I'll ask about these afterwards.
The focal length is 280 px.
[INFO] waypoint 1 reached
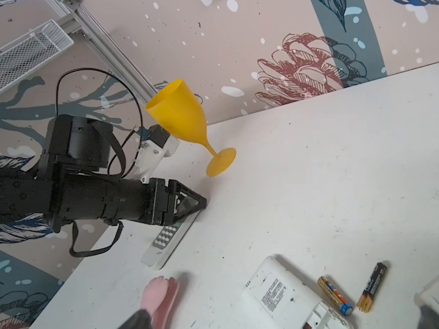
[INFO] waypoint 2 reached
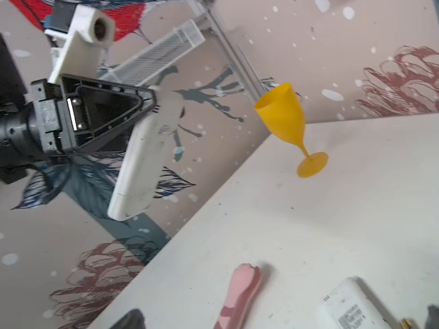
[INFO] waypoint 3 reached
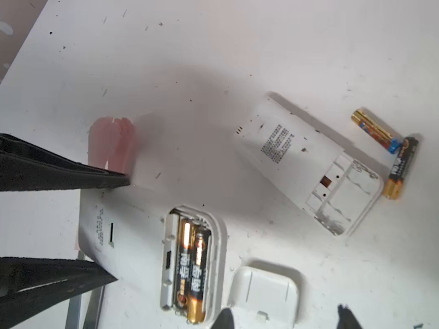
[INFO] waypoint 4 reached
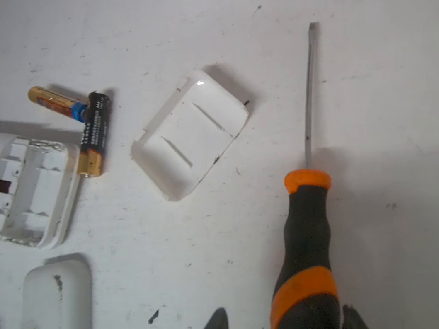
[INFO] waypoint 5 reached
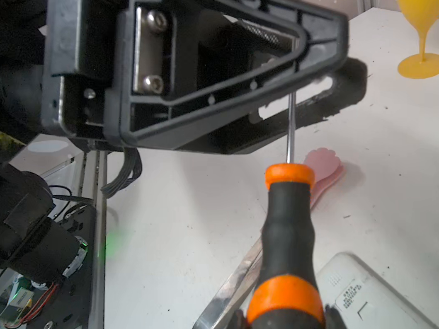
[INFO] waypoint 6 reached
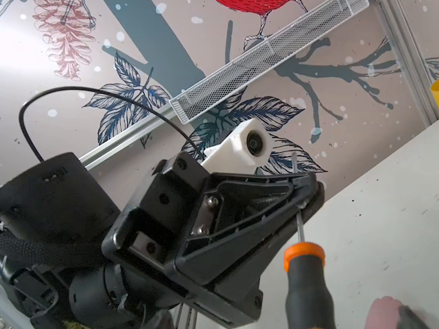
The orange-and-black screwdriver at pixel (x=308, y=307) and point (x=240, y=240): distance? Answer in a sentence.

My estimate is 54 mm.

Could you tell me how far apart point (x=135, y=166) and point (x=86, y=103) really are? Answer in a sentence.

That's roughly 160 mm.

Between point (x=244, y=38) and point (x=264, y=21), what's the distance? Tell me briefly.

Somewhere around 59 mm.

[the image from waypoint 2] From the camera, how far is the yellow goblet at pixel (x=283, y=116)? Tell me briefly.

Depth: 493 mm.

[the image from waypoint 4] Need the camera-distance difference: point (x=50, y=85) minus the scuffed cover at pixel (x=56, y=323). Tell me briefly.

by 52 mm

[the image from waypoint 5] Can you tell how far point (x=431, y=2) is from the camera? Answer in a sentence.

It's 316 mm away.

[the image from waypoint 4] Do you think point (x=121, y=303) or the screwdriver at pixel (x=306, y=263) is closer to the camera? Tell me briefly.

Closer: the screwdriver at pixel (x=306, y=263)

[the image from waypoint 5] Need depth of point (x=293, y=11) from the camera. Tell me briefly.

Roughly 89 mm.

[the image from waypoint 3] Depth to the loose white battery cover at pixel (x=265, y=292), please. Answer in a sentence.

The camera is 212 mm from the loose white battery cover at pixel (x=265, y=292).

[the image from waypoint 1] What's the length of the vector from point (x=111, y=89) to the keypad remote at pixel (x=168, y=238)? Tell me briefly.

Looks like 493 mm.

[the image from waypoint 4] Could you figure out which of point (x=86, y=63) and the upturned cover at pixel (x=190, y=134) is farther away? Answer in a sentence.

The more distant is point (x=86, y=63).

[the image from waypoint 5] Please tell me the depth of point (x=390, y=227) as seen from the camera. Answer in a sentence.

It's 257 mm away.

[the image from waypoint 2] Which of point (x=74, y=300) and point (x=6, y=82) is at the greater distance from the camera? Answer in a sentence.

I think point (x=74, y=300).

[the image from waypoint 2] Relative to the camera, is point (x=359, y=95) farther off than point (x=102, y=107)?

yes

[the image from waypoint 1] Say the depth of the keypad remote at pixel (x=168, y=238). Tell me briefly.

504 mm.

